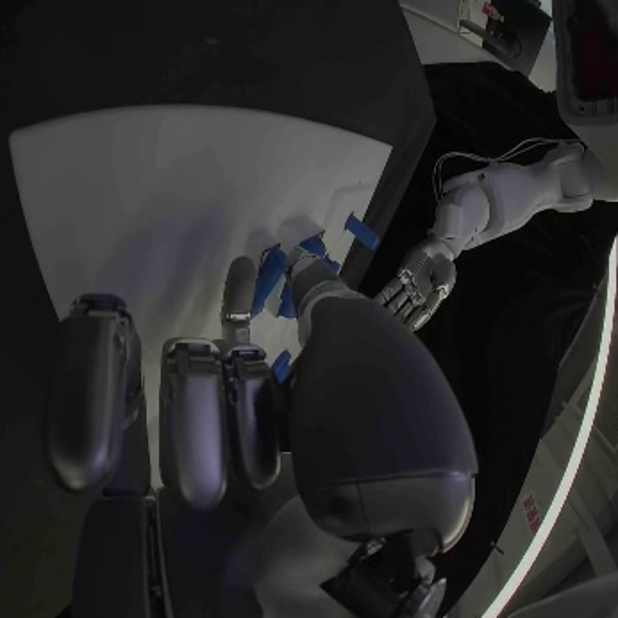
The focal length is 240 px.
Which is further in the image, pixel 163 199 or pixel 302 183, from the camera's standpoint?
pixel 302 183

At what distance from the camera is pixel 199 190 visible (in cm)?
10.0

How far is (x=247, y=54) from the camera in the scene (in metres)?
0.080

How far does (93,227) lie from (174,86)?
51 mm

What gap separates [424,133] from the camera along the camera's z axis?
488mm

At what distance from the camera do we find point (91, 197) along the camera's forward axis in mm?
57

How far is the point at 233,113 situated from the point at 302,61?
0.053 meters

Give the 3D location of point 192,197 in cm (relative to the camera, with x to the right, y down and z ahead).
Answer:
(-5.4, -4.3, 9.8)

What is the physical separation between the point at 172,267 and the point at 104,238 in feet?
0.137

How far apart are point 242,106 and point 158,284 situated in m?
0.083

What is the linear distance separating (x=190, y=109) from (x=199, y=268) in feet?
0.236

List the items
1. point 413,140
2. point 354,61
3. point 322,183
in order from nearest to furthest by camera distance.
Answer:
point 354,61, point 322,183, point 413,140

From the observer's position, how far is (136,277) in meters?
0.091

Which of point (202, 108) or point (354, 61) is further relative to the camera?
point (354, 61)

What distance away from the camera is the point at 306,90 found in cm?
12.3

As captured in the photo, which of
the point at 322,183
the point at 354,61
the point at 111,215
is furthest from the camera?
the point at 322,183

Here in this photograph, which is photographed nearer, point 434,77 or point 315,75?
point 315,75

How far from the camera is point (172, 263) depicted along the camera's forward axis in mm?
108

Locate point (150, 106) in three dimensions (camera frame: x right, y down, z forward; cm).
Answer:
(-5.3, -5.8, 5.9)

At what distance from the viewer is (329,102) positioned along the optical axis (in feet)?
0.485

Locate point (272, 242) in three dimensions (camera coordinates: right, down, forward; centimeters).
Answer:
(-2.8, -4.2, 18.2)

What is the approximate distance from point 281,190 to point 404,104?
258mm

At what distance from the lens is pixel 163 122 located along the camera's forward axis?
6.8 cm
